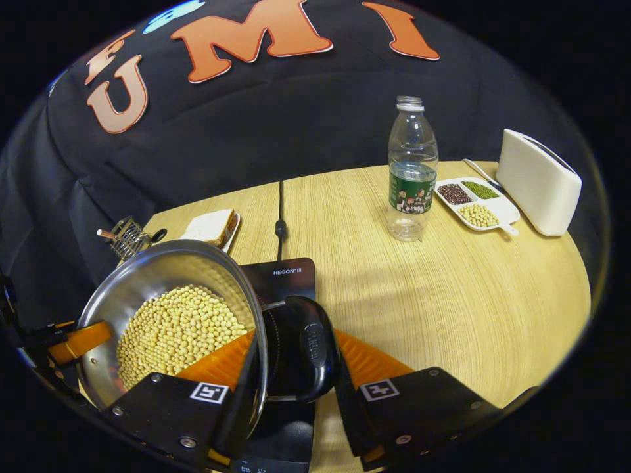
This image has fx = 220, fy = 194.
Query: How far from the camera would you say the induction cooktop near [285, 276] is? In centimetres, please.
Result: 22.9 cm from the camera.
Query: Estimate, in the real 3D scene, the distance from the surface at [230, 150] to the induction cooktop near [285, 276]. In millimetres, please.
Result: I'd say 417 mm.
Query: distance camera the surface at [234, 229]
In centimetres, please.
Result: About 35.8 cm.
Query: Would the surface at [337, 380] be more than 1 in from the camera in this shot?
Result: yep
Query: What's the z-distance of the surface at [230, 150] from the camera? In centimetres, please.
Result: Looks like 45.9 cm.
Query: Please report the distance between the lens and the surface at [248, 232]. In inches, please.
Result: The camera is 14.6 in from the surface at [248, 232].
